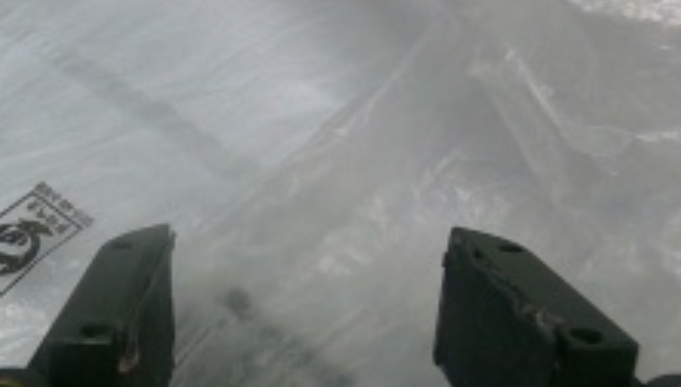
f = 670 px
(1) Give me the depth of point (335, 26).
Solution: Approximately 182 millimeters.
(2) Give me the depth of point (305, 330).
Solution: Approximately 125 millimeters.
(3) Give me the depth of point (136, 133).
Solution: Approximately 150 millimeters.
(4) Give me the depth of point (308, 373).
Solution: Approximately 122 millimeters.
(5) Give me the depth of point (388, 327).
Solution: Approximately 124 millimeters.
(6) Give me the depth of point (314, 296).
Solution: Approximately 130 millimeters.
